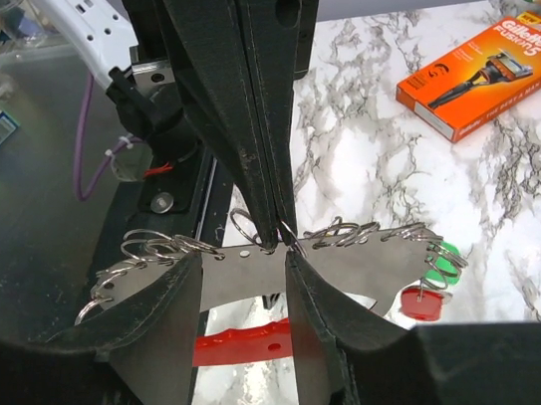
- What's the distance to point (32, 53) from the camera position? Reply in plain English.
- Measured from the camera, point (32, 53) is 0.770 metres away.
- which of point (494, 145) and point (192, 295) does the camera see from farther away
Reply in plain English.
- From the camera's viewpoint, the farther of point (494, 145) and point (192, 295) is point (494, 145).
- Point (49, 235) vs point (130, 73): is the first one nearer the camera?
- No.
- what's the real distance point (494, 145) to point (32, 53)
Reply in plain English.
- The Euclidean distance from point (494, 145) to point (32, 53) measures 0.835 metres.
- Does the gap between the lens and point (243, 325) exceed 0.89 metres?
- No.
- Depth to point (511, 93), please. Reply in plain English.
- The range from the camera to point (511, 93) is 0.444 metres.
